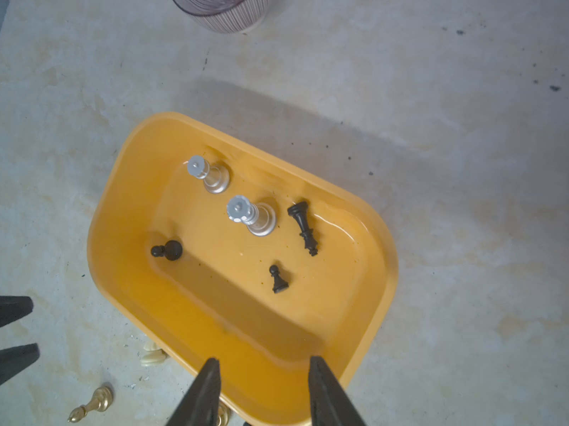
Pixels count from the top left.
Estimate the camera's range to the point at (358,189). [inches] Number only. 8.8
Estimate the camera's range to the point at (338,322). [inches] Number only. 8.3
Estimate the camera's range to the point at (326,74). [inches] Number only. 9.5
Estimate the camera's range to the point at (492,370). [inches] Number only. 7.5
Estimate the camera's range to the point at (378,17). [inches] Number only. 9.3
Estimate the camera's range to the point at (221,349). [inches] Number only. 8.0
